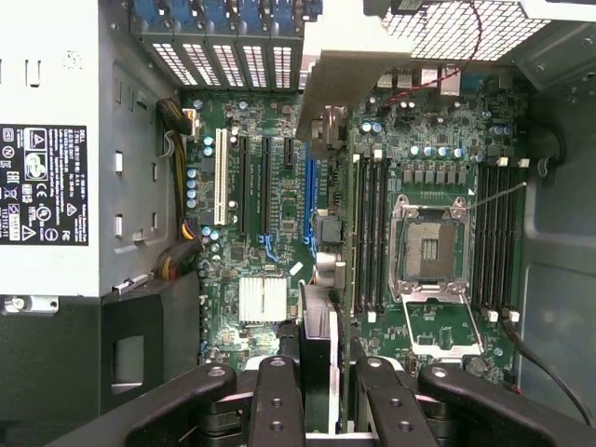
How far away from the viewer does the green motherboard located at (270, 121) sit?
33.9 cm or so.
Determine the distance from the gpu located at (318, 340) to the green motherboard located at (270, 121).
Looks like 25.8 cm.
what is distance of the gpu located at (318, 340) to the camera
Close to 12.2 cm.
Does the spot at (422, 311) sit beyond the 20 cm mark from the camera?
yes
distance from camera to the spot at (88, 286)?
I'd say 19.9 cm.
